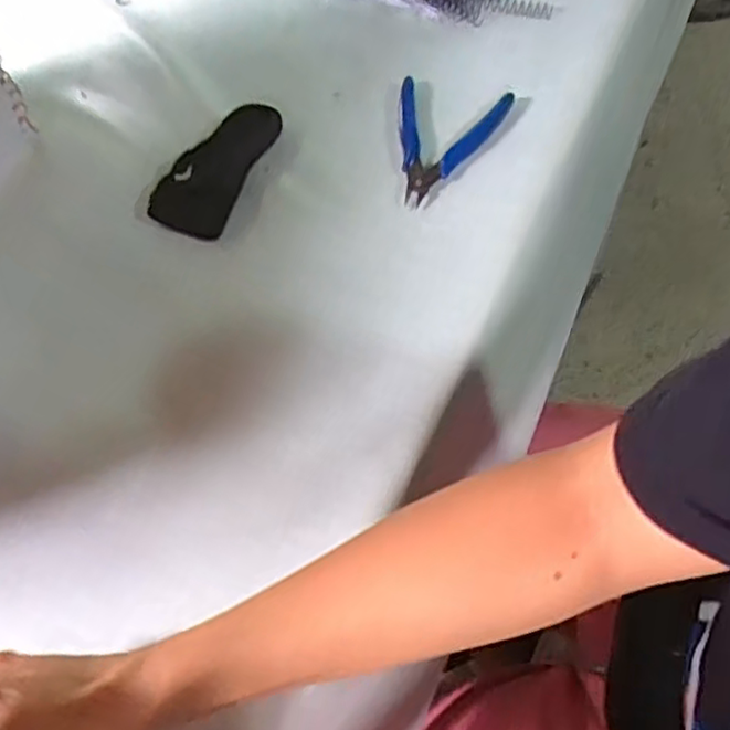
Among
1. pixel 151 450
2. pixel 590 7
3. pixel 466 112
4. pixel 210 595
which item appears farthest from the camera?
pixel 466 112

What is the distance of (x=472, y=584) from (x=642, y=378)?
1154 millimetres

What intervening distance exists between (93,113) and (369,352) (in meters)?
0.319

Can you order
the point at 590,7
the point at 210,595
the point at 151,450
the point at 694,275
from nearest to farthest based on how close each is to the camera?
the point at 210,595
the point at 151,450
the point at 590,7
the point at 694,275

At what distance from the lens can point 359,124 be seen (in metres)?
0.530

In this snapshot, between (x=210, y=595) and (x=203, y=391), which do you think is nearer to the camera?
(x=210, y=595)

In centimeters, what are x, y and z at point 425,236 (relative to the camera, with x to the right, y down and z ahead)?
(4.0, -8.4, 48.2)

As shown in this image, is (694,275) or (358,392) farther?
(694,275)

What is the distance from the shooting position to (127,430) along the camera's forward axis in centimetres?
42.7

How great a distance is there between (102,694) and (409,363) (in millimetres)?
240

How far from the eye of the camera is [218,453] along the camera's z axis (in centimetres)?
41.6

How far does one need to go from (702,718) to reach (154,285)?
0.382m

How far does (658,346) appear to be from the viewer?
4.599 ft

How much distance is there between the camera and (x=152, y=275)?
0.479m

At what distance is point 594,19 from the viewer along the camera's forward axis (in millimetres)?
638

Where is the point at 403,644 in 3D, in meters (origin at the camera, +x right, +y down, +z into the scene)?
(0.016, 0.118, 0.312)

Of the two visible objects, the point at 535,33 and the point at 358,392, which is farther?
the point at 535,33

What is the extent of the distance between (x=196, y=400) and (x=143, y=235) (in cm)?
14.2

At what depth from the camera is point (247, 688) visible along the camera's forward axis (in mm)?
306

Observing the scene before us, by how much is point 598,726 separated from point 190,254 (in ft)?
1.280

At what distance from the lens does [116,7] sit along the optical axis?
25.21 inches

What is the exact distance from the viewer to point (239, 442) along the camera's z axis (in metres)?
0.421

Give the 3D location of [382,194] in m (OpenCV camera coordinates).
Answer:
(0.012, -0.116, 0.498)
